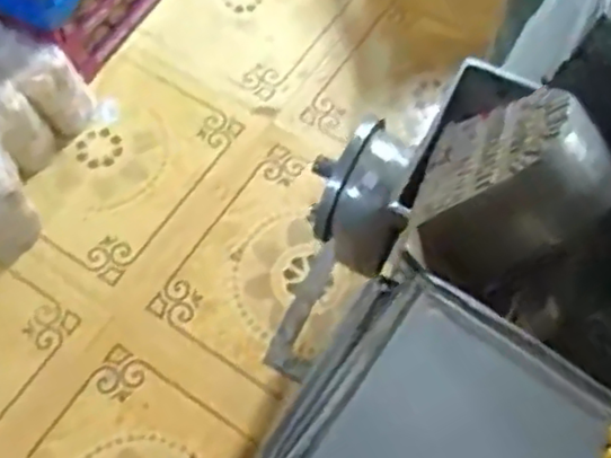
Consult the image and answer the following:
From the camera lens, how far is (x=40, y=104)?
1.505 meters

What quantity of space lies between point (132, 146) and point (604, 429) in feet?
4.157

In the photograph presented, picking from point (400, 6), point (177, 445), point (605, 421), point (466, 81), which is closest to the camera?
point (605, 421)

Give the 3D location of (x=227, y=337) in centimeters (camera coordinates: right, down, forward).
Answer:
(-15.9, 21.9, 146.6)

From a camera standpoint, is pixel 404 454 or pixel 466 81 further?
pixel 466 81

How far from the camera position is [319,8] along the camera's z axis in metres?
1.899

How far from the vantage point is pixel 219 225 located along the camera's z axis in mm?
1562

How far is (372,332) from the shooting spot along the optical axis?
2.090 ft

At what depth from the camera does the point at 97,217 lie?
1.561 m

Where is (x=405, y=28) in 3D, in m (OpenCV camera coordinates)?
(0.247, -0.495, 1.744)

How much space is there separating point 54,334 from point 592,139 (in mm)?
1128

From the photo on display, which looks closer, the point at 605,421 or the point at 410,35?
the point at 605,421

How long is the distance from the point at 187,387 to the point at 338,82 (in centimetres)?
77.6

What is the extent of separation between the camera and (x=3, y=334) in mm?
1430

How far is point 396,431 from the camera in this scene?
2.148ft

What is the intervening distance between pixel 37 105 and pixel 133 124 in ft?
0.785

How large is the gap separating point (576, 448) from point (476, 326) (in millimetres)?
127

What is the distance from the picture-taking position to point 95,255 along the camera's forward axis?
1.518 m

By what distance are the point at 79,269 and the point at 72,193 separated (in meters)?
0.182

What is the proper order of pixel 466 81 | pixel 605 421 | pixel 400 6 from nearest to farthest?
1. pixel 605 421
2. pixel 466 81
3. pixel 400 6

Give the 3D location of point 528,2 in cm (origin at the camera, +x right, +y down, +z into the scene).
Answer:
(41.9, -42.6, 132.9)

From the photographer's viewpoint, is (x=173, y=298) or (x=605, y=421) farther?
(x=173, y=298)

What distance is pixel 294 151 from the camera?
163.5 centimetres
